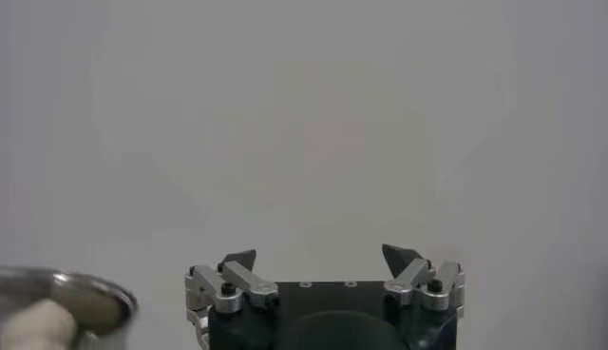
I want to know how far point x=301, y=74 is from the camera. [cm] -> 64.0 cm
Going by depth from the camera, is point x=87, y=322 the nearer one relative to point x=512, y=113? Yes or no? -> yes
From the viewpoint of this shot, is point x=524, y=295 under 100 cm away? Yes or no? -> yes
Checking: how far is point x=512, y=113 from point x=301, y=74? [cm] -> 41.6 cm
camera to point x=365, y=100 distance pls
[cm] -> 63.3 cm
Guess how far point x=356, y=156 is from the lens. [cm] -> 62.4 cm
